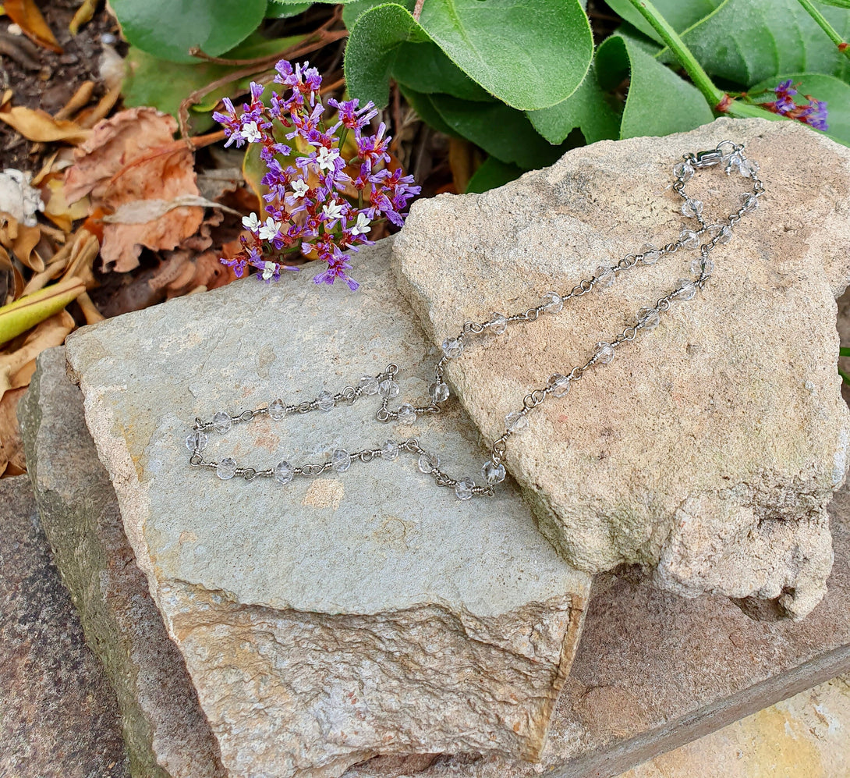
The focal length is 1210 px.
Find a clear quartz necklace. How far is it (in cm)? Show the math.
Pixel: (500, 328)
Edges: (219, 476), (763, 191)
Apparent span = sqrt((763 - 219)^2 + (476 - 191)^2) = 614 px
True span ≈ 18.8 cm
Depth = focal length * true span / apparent span = 1210 * 18.8 / 614 = 37.0 cm
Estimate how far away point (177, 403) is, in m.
0.37
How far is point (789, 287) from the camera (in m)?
0.37
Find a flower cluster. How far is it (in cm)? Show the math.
Pixel: (314, 177)
Edges: (287, 61), (331, 282)
Apparent span = sqrt((331 - 287)^2 + (282 - 61)^2) = 225 px
True span ≈ 7.4 cm
Depth = focal length * true span / apparent span = 1210 * 7.4 / 225 = 39.8 cm
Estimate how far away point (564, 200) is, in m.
0.39
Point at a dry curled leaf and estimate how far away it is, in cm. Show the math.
Pixel: (134, 179)
Edges: (124, 111), (138, 263)
Apparent span = sqrt((138 - 124)^2 + (263 - 111)^2) = 153 px
True span ≈ 5.9 cm
Depth = focal length * true span / apparent span = 1210 * 5.9 / 153 = 46.7 cm
